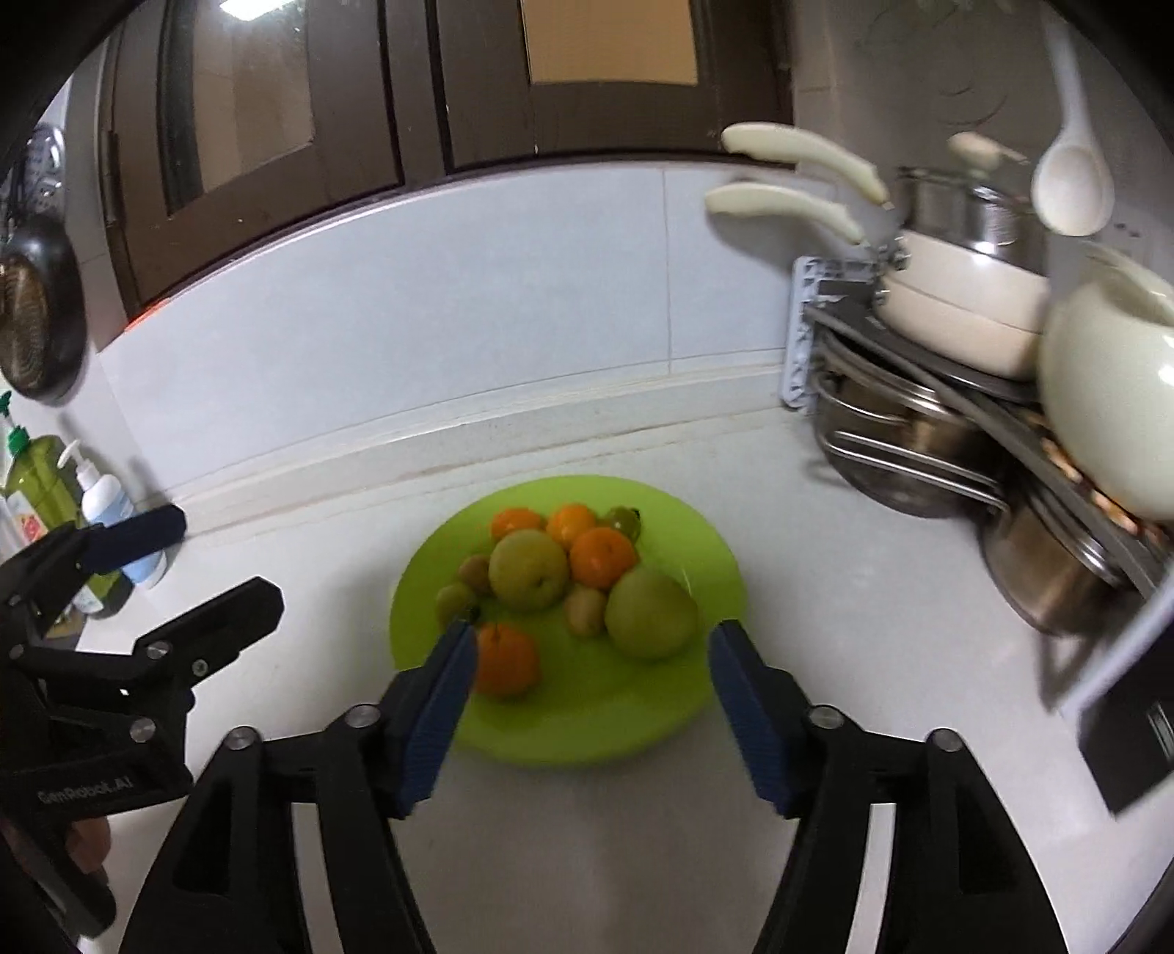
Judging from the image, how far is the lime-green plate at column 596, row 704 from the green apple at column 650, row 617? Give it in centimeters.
5.5 cm
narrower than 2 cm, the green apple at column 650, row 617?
no
